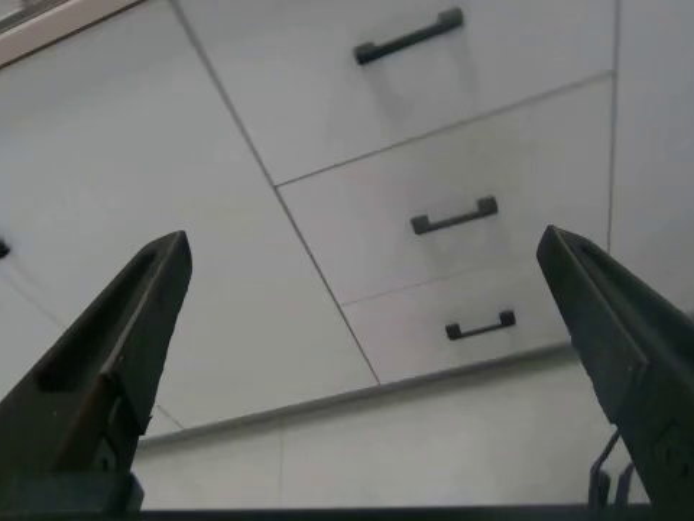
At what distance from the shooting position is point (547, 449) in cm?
76.9

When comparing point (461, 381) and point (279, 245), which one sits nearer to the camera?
point (279, 245)

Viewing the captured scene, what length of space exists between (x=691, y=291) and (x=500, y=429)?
37.2 cm

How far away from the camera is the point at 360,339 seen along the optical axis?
741 mm

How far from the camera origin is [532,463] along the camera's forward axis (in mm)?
761

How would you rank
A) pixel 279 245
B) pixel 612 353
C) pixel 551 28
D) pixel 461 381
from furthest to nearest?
1. pixel 461 381
2. pixel 279 245
3. pixel 551 28
4. pixel 612 353

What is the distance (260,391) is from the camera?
2.675 ft

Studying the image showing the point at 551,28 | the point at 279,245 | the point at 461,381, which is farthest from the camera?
the point at 461,381

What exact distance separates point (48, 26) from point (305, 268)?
381mm

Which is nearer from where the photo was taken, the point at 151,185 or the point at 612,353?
the point at 612,353

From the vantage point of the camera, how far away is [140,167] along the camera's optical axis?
1.728 feet

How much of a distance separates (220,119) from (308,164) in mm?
107

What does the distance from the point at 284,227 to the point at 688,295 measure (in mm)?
645

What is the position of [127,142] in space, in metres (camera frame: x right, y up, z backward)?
(-0.239, 0.128, -0.507)

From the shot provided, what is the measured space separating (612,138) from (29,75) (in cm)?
62.7

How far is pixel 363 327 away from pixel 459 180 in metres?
0.274

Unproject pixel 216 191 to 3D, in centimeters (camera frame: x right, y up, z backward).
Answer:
(-15.5, 8.1, -55.4)

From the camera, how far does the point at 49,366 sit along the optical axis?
0.260 feet

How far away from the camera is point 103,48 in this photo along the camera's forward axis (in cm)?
44.4

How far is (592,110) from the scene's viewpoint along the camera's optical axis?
526mm

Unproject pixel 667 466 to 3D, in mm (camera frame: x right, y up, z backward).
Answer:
(55, -36, -82)

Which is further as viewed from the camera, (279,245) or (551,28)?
(279,245)

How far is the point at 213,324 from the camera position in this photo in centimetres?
69.8
